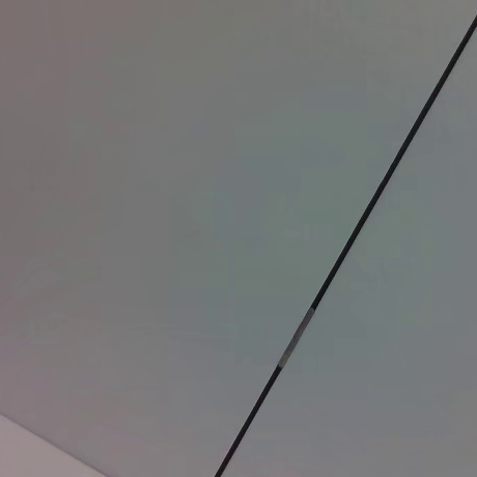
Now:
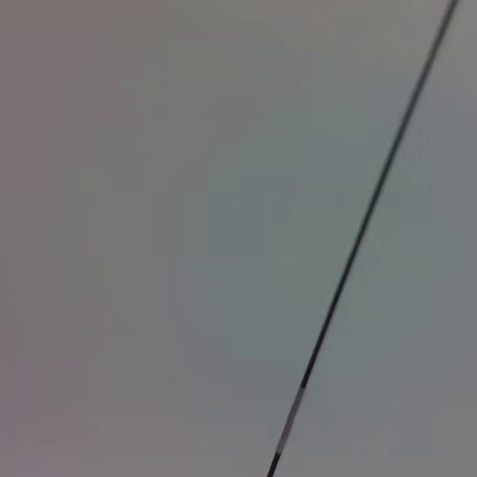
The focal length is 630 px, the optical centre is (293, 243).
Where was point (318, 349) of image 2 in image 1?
[336, 273]
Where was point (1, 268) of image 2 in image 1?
[32, 138]
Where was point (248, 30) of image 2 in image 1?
out of view
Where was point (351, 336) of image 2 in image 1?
[370, 265]
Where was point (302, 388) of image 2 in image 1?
[312, 309]
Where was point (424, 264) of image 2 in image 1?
[458, 206]
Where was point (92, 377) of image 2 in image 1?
[108, 262]
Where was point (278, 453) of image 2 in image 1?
[279, 367]
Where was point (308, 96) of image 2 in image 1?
[370, 12]
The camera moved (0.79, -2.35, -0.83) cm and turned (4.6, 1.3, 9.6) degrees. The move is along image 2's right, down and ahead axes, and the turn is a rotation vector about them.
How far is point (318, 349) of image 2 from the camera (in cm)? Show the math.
Match in image 1: (336, 273)
Lens distortion: small
Corrected for the turn = (336, 273) rotated by (-4.6, -1.3, -9.6) degrees = (331, 317)
Disparity in y = 317 - 349 = -32 px
Pixels from centre = 317 - 243 = 74 px
Depth = (focal length * move down - pixels from centre * move ahead) / disparity = (630 * (-2.35) - 74 * (-0.83)) / (-32) = (-1480.5 - (-61.42)) / (-32) = -1419.08 / (-32) = 44.3 cm
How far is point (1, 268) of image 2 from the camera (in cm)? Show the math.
Match in image 1: (32, 138)
Lens distortion: small
Corrected for the turn = (32, 138) rotated by (-4.6, -1.3, -9.6) degrees = (7, 235)
Disparity in y = 235 - 268 = -33 px
Pixels from centre = 235 - 243 = -8 px
Depth = (focal length * move down - pixels from centre * move ahead) / disparity = (630 * (-2.35) - (-8) * (-0.83)) / (-33) = (-1480.5 - 6.64) / (-33) = -1487.14 / (-33) = 45.1 cm
